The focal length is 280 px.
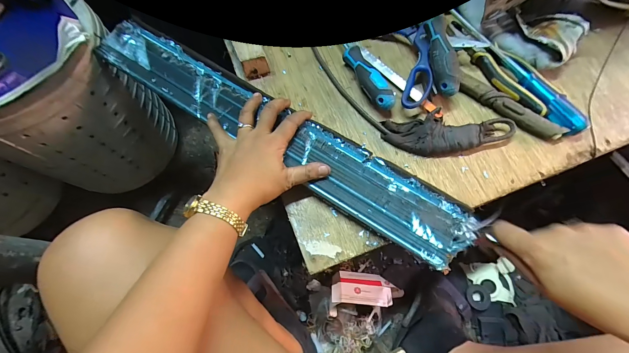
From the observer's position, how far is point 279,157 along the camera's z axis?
0.327 m

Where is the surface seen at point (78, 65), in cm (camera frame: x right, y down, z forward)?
(-33.9, -15.9, 39.7)

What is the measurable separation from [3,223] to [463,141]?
88.7 centimetres

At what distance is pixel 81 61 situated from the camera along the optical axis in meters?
0.400

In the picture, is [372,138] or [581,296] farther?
[372,138]

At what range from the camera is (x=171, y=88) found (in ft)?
1.275

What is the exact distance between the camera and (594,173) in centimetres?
53.7

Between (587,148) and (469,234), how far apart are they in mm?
225

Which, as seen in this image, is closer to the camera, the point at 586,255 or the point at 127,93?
the point at 586,255

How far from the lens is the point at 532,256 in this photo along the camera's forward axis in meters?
0.257

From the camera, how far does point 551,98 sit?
14.87 inches

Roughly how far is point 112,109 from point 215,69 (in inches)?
8.89

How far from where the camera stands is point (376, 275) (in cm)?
61.5

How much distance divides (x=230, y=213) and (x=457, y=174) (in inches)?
11.53

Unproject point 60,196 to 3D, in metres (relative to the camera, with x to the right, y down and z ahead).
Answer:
(-0.618, 0.048, 0.674)

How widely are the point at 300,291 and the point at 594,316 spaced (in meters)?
0.486

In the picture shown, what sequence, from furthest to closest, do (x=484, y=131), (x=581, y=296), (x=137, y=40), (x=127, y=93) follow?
(x=127, y=93)
(x=137, y=40)
(x=484, y=131)
(x=581, y=296)

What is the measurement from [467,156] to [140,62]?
48.1cm

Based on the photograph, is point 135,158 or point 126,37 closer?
point 126,37

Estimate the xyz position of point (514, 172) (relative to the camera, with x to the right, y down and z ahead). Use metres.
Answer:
(0.266, -0.005, 0.368)

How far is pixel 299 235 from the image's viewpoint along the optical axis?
1.133 feet

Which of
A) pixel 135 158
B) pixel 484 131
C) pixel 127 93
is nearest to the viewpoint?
pixel 484 131

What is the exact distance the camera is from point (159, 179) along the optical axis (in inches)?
30.32
